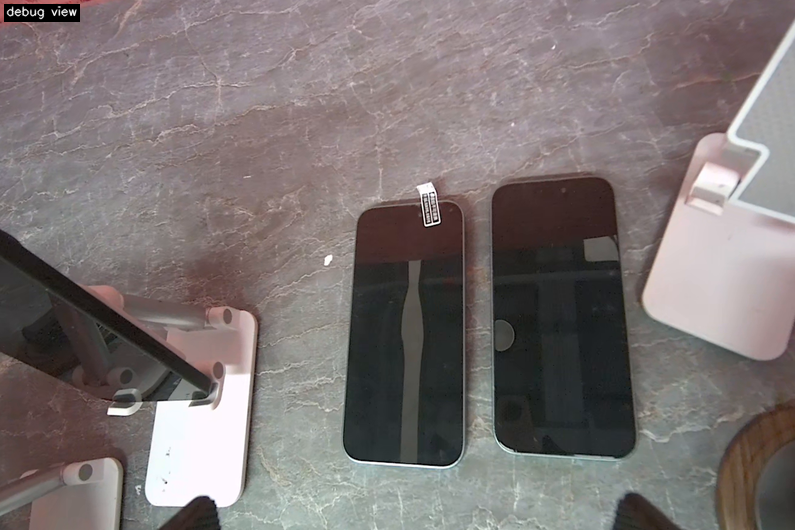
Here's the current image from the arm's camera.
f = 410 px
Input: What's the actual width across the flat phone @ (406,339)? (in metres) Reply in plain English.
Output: About 0.069m across.
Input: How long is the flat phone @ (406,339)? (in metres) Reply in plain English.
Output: Approximately 0.145m.
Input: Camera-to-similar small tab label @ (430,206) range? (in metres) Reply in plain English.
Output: 0.258m, roughly.
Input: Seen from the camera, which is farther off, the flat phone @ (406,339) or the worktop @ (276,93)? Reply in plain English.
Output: The worktop is further away.
